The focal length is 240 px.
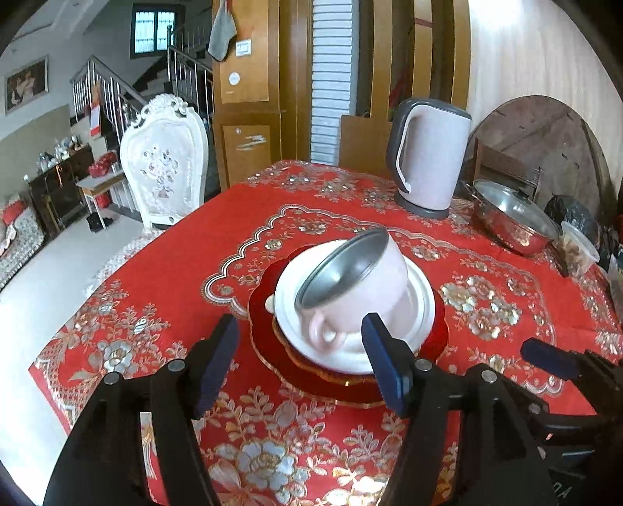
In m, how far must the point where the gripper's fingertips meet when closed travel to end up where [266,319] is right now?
0.094

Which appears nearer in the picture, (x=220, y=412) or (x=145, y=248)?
(x=220, y=412)

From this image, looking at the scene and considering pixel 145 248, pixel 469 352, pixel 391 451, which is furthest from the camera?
pixel 145 248

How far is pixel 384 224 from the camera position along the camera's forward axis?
0.434 meters

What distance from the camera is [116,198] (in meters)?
2.210

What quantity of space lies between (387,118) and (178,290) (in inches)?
40.58

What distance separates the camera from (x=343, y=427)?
0.172m

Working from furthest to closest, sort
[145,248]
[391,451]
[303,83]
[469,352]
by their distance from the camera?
1. [303,83]
2. [145,248]
3. [469,352]
4. [391,451]

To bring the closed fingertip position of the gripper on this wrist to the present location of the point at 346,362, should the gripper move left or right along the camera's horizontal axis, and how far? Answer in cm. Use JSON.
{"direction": "right", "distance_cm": 3.6}

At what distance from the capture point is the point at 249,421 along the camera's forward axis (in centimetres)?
17.5

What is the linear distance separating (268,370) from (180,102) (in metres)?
0.852

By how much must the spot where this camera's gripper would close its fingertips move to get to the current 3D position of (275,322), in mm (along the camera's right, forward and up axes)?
(-22, 85, -28)

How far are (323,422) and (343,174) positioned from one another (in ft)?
1.977

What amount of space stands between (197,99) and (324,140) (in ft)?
9.002

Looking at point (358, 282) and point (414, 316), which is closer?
point (358, 282)

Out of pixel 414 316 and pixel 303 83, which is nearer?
pixel 414 316

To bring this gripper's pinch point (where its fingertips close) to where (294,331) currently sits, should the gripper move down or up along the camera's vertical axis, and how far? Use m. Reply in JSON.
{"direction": "down", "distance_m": 0.028}

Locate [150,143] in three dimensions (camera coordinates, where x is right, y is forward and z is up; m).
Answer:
(-0.572, 0.720, 0.427)

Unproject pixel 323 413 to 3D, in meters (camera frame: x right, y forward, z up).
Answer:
(0.022, 0.183, -0.144)

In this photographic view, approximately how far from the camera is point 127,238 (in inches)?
67.61

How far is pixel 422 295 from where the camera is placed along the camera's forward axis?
8.23 inches

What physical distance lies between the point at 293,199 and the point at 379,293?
0.376 m

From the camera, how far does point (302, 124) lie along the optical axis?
1020mm

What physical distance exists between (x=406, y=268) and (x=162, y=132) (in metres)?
0.899

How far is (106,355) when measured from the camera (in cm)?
20.4

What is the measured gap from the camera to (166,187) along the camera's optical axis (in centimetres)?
80.6

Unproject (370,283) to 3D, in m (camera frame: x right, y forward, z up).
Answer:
(0.048, 0.160, -0.019)
